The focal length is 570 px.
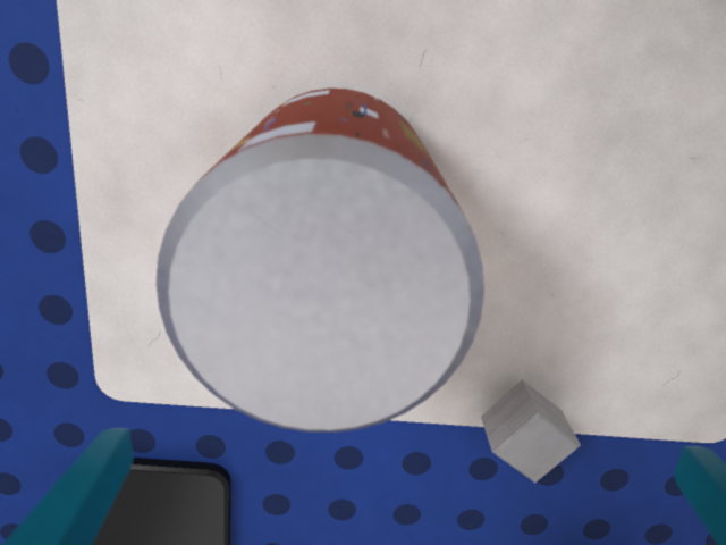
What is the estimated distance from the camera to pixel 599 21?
20.5cm

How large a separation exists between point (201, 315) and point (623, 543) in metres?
0.286

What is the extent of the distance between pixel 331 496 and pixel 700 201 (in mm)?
218

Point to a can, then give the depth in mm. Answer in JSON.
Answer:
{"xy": [322, 269], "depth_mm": 122}

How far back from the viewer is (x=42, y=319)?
0.824ft

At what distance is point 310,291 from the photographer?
124 mm

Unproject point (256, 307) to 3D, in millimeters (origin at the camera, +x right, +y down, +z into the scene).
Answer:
(-23, 8, 126)

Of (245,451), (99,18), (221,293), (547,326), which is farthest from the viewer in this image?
(245,451)

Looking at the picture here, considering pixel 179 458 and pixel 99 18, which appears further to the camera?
pixel 179 458

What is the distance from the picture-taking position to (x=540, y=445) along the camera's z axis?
0.803 ft

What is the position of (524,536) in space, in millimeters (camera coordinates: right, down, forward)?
(86, 140, 304)

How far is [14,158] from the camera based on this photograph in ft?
0.733

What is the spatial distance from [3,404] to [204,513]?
0.108 meters

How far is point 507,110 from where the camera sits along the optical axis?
0.217 meters

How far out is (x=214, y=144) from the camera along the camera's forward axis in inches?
8.68

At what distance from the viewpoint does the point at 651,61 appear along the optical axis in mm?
210

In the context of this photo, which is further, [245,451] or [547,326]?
[245,451]

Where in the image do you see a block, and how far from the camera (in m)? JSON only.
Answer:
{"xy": [529, 432], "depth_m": 0.242}

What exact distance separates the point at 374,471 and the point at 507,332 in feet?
0.325
